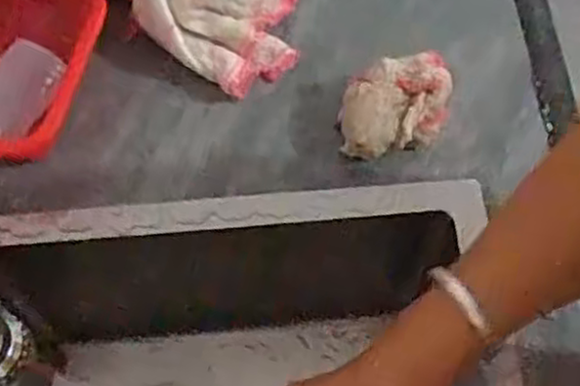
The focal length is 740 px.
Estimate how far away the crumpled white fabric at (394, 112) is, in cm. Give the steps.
Edge pixels: (340, 104), (449, 104)
True size ≈ 7.8 cm
Apparent size = 449 − 340 = 109 px
Distance from the camera = focal length × true size / apparent size = 740 × 7.8 / 109 = 53.0 cm
